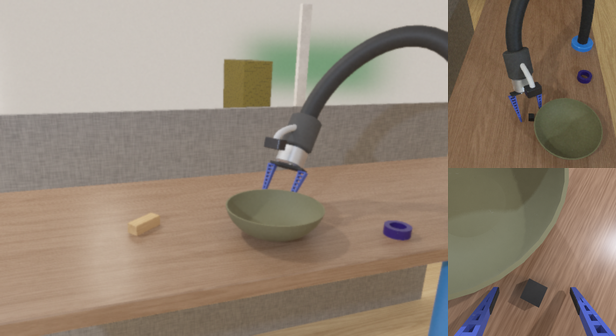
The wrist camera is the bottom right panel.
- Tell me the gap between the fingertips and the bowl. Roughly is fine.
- 4 inches
